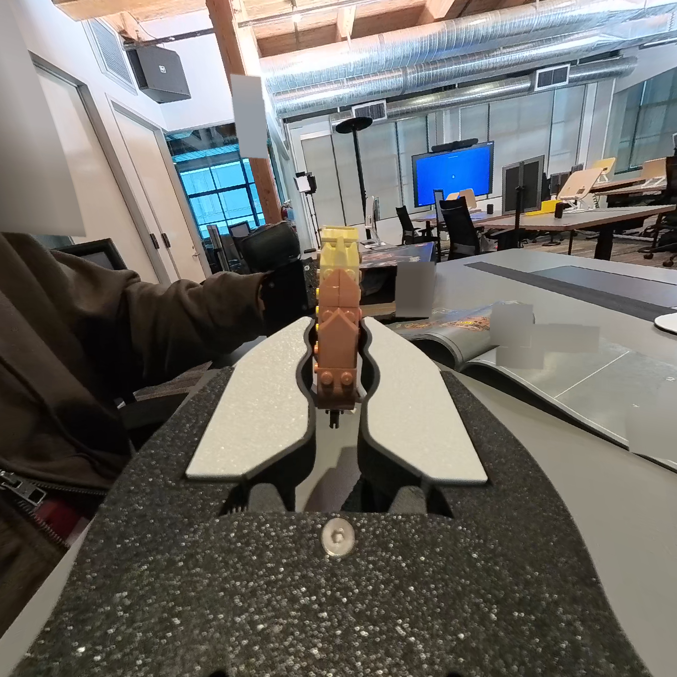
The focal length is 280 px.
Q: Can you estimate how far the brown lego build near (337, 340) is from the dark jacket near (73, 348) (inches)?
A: 13.4 inches
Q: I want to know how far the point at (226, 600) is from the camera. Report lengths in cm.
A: 4.3 centimeters
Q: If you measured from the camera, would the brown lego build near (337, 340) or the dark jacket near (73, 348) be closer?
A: the brown lego build
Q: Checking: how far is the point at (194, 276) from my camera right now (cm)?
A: 374.4 centimeters
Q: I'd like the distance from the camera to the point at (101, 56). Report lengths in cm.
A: 266.5 centimeters
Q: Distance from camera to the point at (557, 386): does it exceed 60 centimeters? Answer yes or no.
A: no
